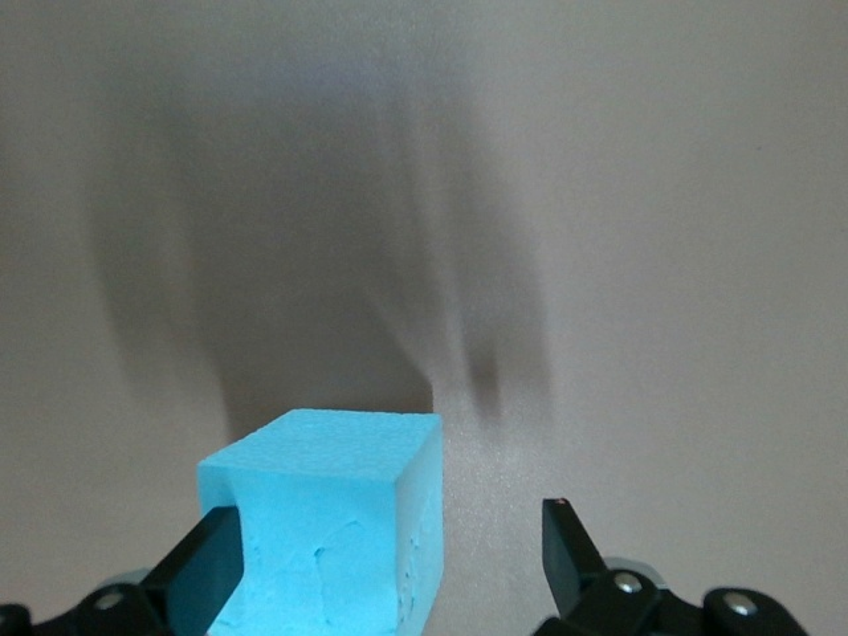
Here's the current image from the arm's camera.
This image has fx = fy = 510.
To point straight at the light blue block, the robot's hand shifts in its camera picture up.
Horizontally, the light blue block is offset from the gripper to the left.
